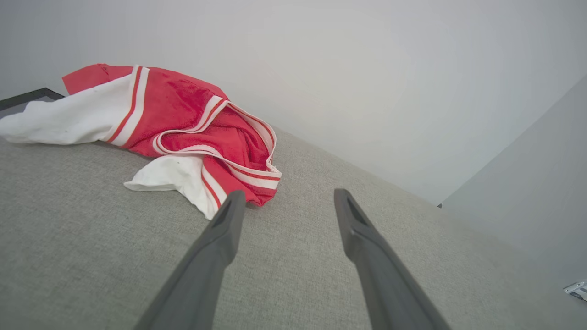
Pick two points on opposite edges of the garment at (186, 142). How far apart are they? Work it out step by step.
Physical span ≈ 22.6 cm
Edge pixels: (67, 96), (279, 178)
Apparent span = √((279 − 67)² + (178 − 96)²) = 227 px
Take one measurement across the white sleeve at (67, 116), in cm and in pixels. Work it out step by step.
Physical span ≈ 4.5 cm
Edge pixels: (63, 98), (75, 143)
Apparent span = √((75 − 63)² + (143 − 98)²) = 47 px
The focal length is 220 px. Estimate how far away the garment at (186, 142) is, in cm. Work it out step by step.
Distance from the camera = focal length × physical span / apparent span = 220 × 22.6 / 227 = 21.9 cm
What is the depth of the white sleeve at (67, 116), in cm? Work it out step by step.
Distance from the camera = focal length × physical span / apparent span = 220 × 4.5 / 47 = 21.1 cm
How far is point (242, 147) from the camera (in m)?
0.258
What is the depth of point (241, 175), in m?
0.230
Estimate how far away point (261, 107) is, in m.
0.643
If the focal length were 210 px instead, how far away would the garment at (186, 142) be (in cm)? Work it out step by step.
Distance from the camera = focal length × physical span / apparent span = 210 × 22.6 / 227 = 20.9 cm
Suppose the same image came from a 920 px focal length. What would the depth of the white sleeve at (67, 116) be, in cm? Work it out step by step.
Distance from the camera = focal length × physical span / apparent span = 920 × 4.5 / 47 = 88.1 cm
